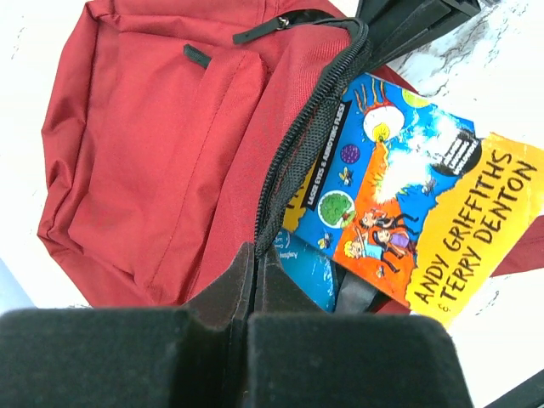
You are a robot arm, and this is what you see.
### Kindly provide the distance between point 165,27 and the stiffer zip at 297,153. Use m.
0.269 m

### Kindly provide the distance between point 314,105 and point 375,31. Use m.
0.111 m

### Kindly provide the distance between point 449,128 and point 516,105. Use m.
0.150 m

